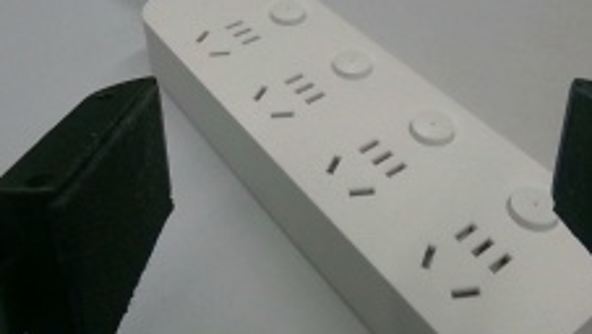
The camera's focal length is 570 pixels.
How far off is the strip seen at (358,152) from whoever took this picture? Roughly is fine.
Relative to the camera, the strip seen at (358,152) sits at a depth of 182 millimetres.
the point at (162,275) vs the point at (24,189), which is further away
Between the point at (162,275) and the point at (24,189), the more distant from the lens is the point at (162,275).
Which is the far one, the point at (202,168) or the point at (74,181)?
Comparing the point at (202,168) with the point at (74,181), the object at greater depth is the point at (202,168).
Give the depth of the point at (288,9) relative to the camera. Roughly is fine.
From the lens, the point at (288,9) is about 235 millimetres away.
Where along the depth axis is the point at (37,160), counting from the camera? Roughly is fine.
The depth of the point at (37,160) is 80 millimetres.
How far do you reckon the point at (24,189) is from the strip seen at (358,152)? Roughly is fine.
The estimated distance from the strip seen at (358,152) to the point at (24,189) is 122 millimetres.
